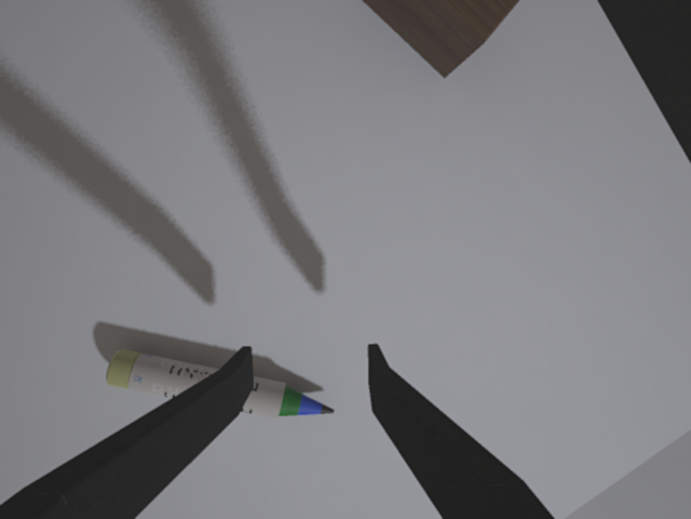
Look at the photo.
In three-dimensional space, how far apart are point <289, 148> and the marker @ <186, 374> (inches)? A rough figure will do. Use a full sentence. The direct distance between point <289, 148> and the marker @ <186, 374> works out to 4 inches.
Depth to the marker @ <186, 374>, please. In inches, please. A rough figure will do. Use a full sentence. The marker @ <186, 374> lies at roughly 7 inches from the camera.
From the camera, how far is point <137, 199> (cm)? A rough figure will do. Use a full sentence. In camera coordinates, point <137, 199> has a depth of 17 centimeters.
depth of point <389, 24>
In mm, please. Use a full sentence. Point <389, 24> sits 165 millimeters from the camera.
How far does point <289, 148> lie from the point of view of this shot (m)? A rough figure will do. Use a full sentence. Looking through the camera, point <289, 148> is about 0.17 meters away.
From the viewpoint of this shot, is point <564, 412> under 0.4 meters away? Yes
